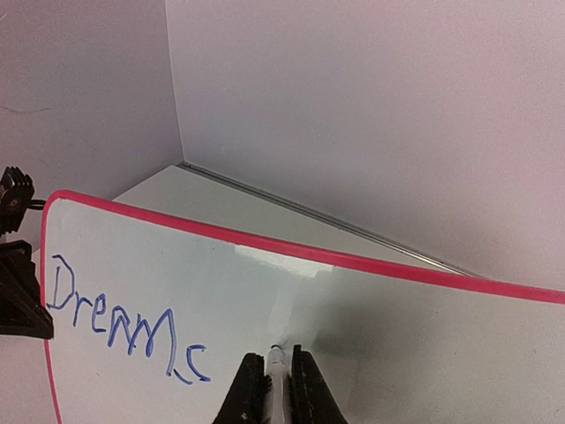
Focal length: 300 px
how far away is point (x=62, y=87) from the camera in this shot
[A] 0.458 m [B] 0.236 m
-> [A] 0.458 m
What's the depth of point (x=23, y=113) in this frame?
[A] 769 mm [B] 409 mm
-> [B] 409 mm
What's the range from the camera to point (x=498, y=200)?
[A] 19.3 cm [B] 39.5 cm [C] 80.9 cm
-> [B] 39.5 cm
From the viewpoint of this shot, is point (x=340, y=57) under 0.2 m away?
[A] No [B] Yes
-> [A] No
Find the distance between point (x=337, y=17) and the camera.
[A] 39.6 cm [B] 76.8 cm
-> [A] 39.6 cm
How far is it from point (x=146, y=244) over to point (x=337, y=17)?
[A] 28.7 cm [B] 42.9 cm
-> [B] 42.9 cm
